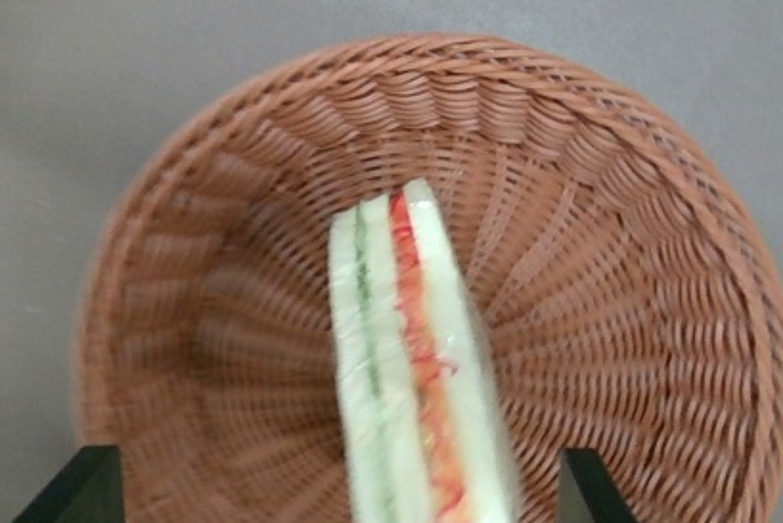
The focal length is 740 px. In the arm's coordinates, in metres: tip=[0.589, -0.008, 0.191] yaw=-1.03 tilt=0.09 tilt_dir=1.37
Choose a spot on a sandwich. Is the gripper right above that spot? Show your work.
Sandwich: pixel (416, 391)
Spot straight below the gripper: (385, 332)
Error right in the picture ≈ 0.012 m
Error up in the picture ≈ -0.017 m
Picture right, in the arm's axes = (cos(yaw), sin(yaw)) = (cos(-1.03), sin(-1.03)) = (0.515, -0.857)
Picture up, in the arm's axes = (-sin(yaw), cos(yaw)) = (0.857, 0.515)
Move = error right * picture right + error up * picture up = 0.012 * (0.515, -0.857) + (-0.017) * (0.857, 0.515) = (-0.008, -0.019) m
Target = tip + move = (0.589, -0.008) + (-0.008, -0.019) = (0.581, -0.027) m
Length of the move = sqrt((-0.008)^2 + (-0.019)^2) = 0.021 m
Lined up (within 0.02 m)? 0.021 >= 0.02, so no
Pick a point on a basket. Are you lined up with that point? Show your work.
Basket: pixel (648, 248)
Spot straight below the gripper: (385, 332)
Error right in the picture ≈ 0.111 m
Error up in the picture ≈ 0.021 m
Picture right, in the arm's axes = (cos(yaw), sin(yaw)) = (cos(-1.03), sin(-1.03)) = (0.515, -0.857)
Picture up, in the arm's axes = (-sin(yaw), cos(yaw)) = (0.857, 0.515)
Move = error right * picture right + error up * picture up = 0.111 * (0.515, -0.857) + 0.021 * (0.857, 0.515) = (0.075, -0.084) m
Target = tip + move = (0.589, -0.008) + (0.075, -0.084) = (0.664, -0.092) m
Length of the move = sqrt(0.075^2 + (-0.084)^2) = 0.113 m
Lined up (within 0.02 m)? 0.113 >= 0.02, so no
